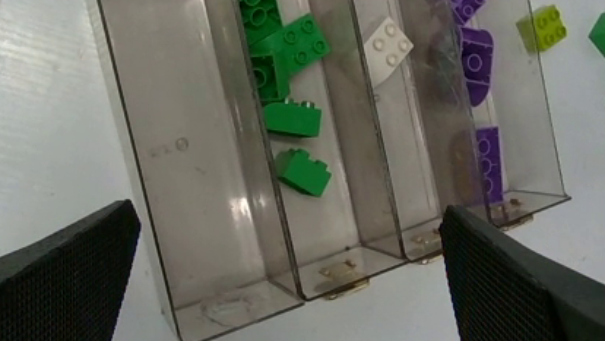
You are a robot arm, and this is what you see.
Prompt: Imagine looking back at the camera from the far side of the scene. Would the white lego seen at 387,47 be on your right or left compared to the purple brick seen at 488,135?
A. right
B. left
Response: A.

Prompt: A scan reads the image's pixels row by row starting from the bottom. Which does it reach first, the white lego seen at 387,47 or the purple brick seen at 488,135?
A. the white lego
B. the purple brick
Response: B.

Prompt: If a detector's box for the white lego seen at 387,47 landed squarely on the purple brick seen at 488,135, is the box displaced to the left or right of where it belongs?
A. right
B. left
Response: A.

